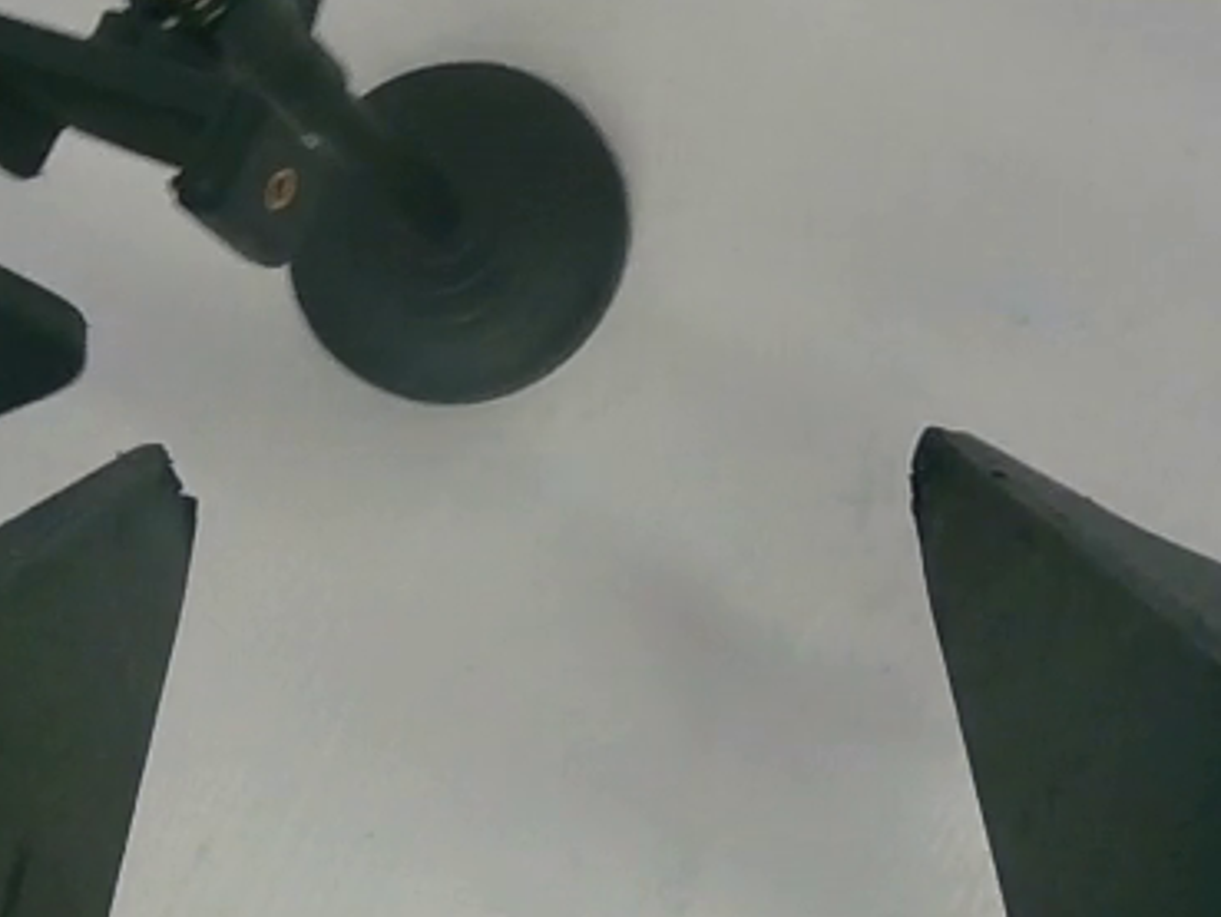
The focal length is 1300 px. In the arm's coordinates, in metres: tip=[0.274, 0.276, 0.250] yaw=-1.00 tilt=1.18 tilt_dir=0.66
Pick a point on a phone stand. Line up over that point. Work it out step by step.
Phone stand: at (464, 246)
Spot straight below the gripper: (742, 600)
Gap right in the picture ≈ -0.079 m
Gap up in the picture ≈ 0.108 m
Picture right, in the arm's axes = (cos(yaw), sin(yaw)) = (cos(-1.00), sin(-1.00)) = (0.540, -0.841)
Picture up, in the arm's axes = (-sin(yaw), cos(yaw)) = (0.841, 0.540)
Move = gap right × picture right + gap up × picture up = -0.079 × (0.540, -0.841) + 0.108 × (0.841, 0.540) = (0.048, 0.125) m
Target = tip + move = (0.274, 0.276) + (0.048, 0.125) = (0.322, 0.401) m
Length of the move = √(0.048² + 0.125²) = 0.134 m
Lined up before moving (within 0.02 m)? 0.134 ≥ 0.02, so no
